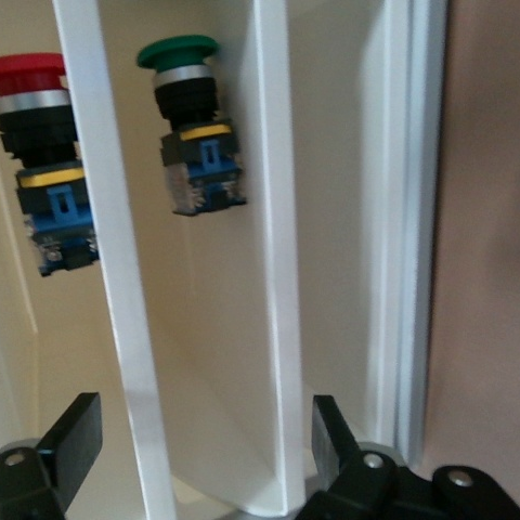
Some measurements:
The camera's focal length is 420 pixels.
In this picture, the drawer at [104, 272] is left of the gripper or right? Left.
Give me the fingertip distance to the green-capped button at [178, 52]. Report lengths in inches. Around 6 inches.
depth of the drawer at [104, 272]
Report lengths in inches. Around 6 inches.
